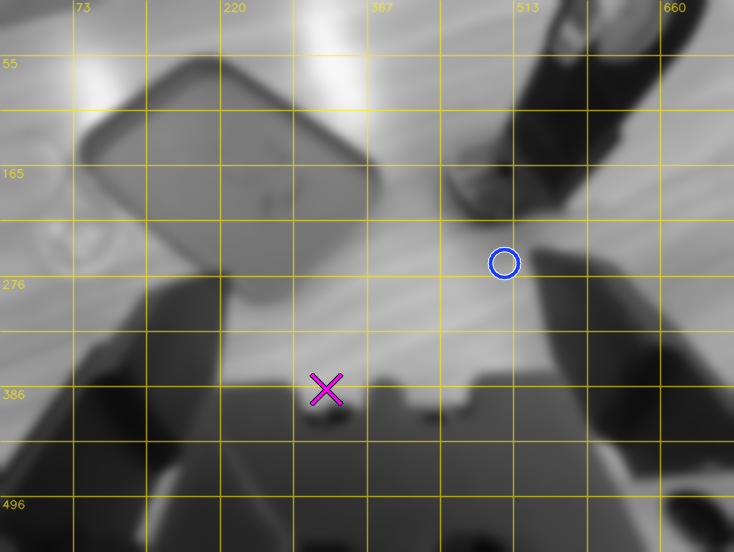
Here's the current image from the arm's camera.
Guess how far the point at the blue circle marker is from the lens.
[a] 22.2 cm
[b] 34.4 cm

b

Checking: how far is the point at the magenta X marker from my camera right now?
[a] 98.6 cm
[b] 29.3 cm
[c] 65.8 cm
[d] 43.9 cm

b

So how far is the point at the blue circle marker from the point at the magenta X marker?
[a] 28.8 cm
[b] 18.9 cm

b

